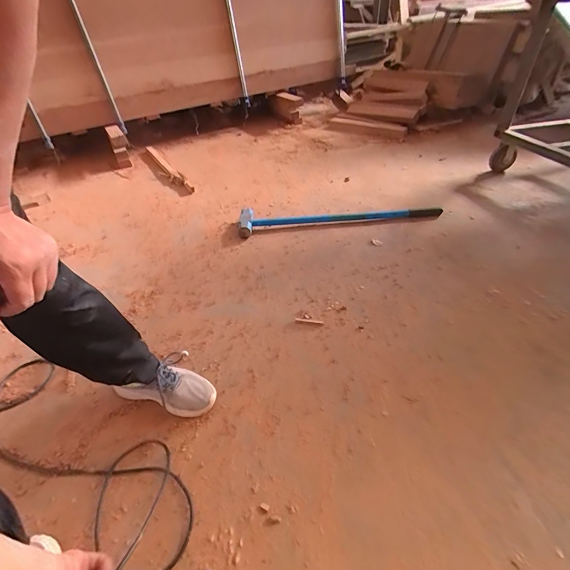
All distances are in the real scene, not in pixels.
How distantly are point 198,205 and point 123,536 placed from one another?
1287 millimetres

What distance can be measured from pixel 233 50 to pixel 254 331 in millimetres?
1718

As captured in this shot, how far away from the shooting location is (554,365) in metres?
0.848

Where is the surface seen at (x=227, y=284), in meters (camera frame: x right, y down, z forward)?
(-0.204, -0.001, 1.156)

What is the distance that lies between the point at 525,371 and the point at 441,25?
1.506 meters

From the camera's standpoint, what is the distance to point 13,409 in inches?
32.14

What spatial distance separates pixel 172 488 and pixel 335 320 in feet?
1.971

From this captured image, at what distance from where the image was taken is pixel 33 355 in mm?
950

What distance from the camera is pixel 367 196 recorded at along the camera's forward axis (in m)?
1.610

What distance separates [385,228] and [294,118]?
126.6 cm

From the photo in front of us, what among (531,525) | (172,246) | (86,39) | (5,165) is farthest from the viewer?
(86,39)

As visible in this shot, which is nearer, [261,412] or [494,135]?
[261,412]

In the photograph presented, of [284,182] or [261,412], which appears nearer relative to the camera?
[261,412]

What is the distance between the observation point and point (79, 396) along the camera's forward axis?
0.841m

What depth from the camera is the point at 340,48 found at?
1972 millimetres

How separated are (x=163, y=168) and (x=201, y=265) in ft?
3.013

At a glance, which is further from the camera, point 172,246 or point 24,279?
point 172,246

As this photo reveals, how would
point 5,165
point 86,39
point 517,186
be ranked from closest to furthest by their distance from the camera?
point 5,165 < point 517,186 < point 86,39

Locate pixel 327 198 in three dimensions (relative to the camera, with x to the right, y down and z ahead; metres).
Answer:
(0.204, -0.414, 1.554)

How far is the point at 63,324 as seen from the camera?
494 mm

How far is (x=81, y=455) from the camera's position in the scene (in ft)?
2.415

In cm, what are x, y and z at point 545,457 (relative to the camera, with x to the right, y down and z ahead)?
(55.5, 36.6, 68.8)

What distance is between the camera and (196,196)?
5.328 feet
